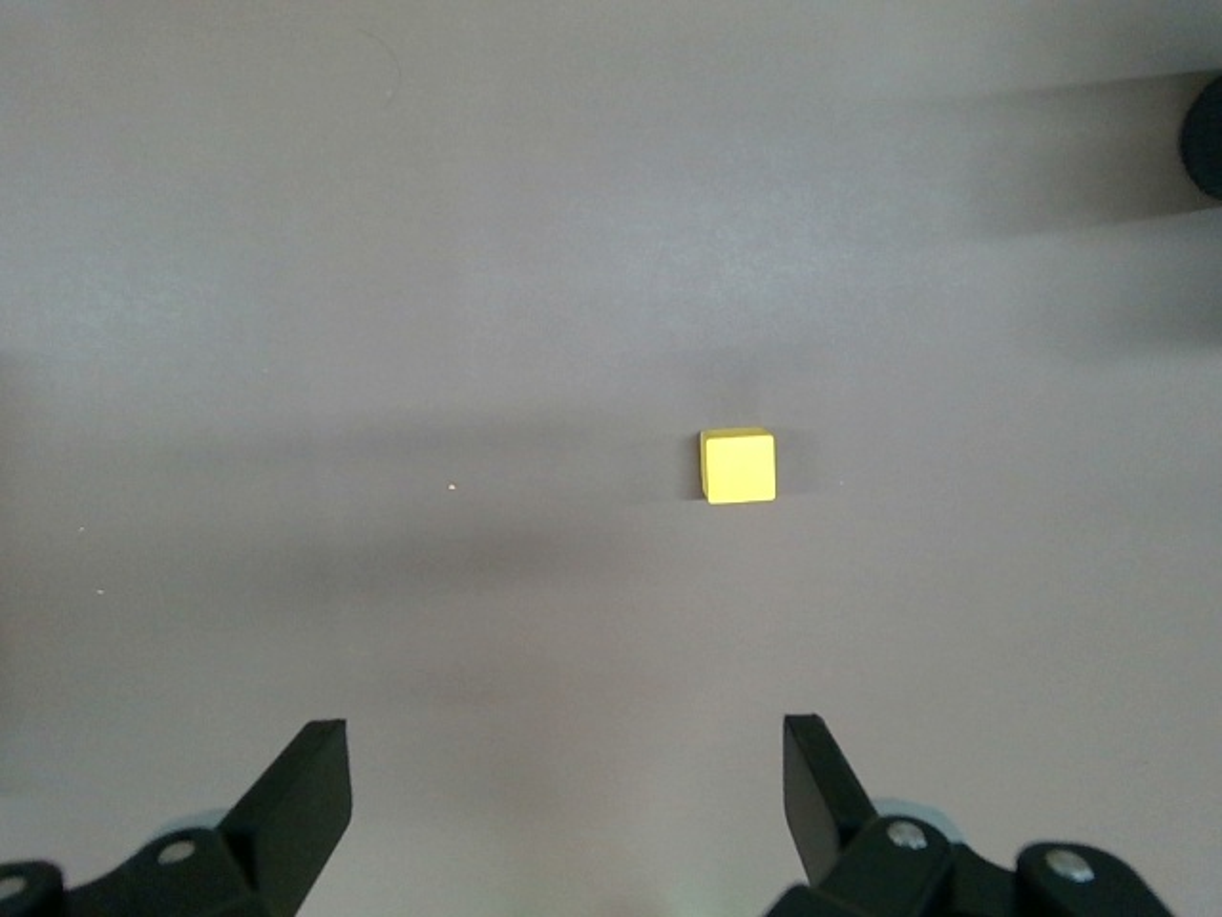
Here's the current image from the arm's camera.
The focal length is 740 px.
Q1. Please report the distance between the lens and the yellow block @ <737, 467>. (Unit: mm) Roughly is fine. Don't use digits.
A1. five hundred thirty-nine millimetres

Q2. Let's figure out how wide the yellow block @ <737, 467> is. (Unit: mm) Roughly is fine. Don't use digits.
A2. fifty-five millimetres

